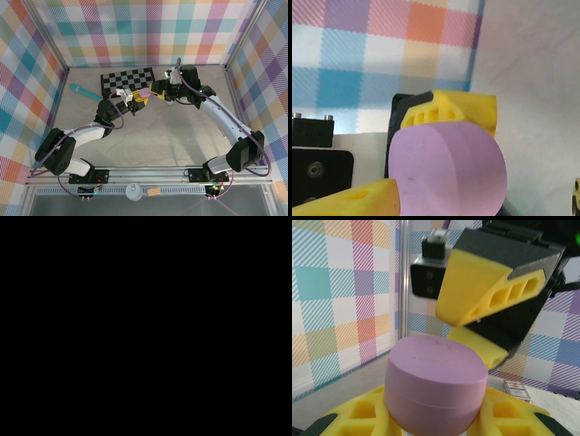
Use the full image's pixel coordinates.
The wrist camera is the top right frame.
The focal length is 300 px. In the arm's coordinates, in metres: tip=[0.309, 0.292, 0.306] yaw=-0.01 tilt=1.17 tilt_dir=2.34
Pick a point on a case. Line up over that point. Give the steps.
Case: at (447, 179)
Spot straight below the gripper: (484, 194)
Error right in the image ≈ -0.007 m
Error up in the image ≈ 0.005 m
Image right, in the arm's axes = (cos(yaw), sin(yaw)) = (cos(-0.01), sin(-0.01)) = (1.000, -0.010)
Image up, in the arm's axes = (-sin(yaw), cos(yaw)) = (0.010, 1.000)
Move = error right × image right + error up × image up = -0.007 × (1.000, -0.010) + 0.005 × (0.010, 1.000) = (-0.007, 0.005) m
Target = tip + move = (0.309, 0.292) + (-0.007, 0.005) = (0.302, 0.297) m
Length of the move = √((-0.007)² + 0.005²) = 0.009 m
Lined up before moving (within 0.02 m)? 0.009 < 0.02, so yes
